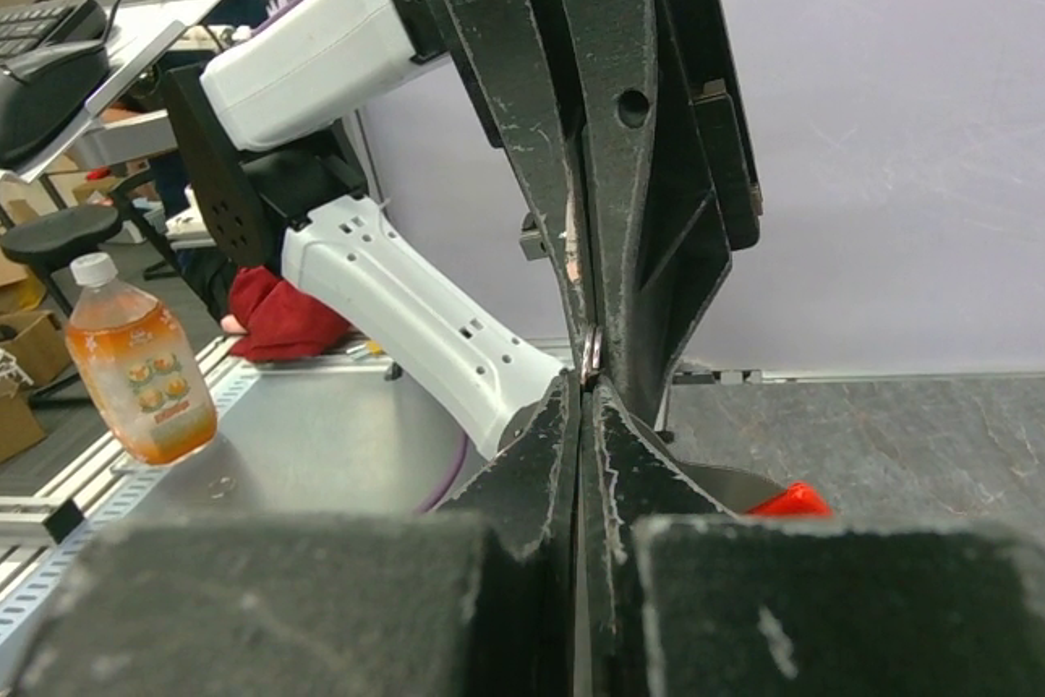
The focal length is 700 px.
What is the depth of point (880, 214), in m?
0.649
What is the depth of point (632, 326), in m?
0.164
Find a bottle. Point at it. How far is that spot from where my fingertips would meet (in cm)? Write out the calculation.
Where the fingertips would meet: pixel (582, 389), depth ~ 15.0 cm
Bottle: pixel (127, 341), depth ~ 59.6 cm
Forward = object depth - fingertip depth = 59.6 - 15.0 = 44.6 cm
Right of the fingertips ~ -39.5 cm
Down from the fingertips ~ 1.0 cm
Total distance = sqrt(forward**2 + right**2 + down**2) = sqrt(44.6**2 + (-39.5)**2 + 1.0**2) = 59.6 cm
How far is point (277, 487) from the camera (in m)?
0.617
